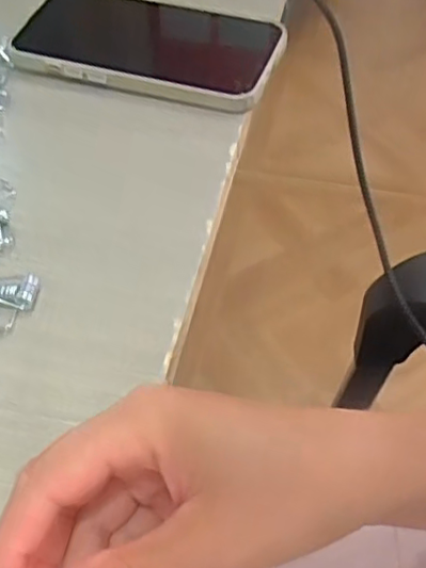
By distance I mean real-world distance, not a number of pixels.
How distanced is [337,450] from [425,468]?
0.029 metres

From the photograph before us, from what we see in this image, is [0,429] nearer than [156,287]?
Yes

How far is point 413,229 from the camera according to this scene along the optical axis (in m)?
1.302

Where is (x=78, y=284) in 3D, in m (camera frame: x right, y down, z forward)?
(-0.060, 0.001, 0.299)

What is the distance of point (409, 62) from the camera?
65.97 inches

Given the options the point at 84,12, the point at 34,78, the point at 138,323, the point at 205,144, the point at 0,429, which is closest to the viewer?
the point at 0,429

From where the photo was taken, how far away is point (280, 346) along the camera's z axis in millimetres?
1141

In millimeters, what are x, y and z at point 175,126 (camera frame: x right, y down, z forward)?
(-20, -80, 363)

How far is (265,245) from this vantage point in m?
1.272

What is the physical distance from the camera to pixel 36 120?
371mm

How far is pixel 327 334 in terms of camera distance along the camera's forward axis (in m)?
1.182

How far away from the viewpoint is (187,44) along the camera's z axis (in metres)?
0.424

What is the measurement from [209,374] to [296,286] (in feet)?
0.928

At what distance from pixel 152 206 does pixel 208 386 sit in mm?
742

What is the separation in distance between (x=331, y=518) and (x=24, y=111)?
11.13 inches

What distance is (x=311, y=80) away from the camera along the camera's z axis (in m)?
1.602

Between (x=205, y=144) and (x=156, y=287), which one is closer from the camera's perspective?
(x=156, y=287)

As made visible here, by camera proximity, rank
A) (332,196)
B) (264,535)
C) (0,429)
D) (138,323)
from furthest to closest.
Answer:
(332,196) > (138,323) > (0,429) > (264,535)

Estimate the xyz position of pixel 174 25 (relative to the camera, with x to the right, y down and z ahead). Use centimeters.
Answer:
(-2.3, -14.9, 41.7)

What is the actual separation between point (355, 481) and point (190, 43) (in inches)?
12.26

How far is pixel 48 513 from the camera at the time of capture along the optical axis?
0.588ft

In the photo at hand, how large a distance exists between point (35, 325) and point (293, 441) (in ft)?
0.453

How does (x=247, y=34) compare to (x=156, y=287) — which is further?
(x=247, y=34)
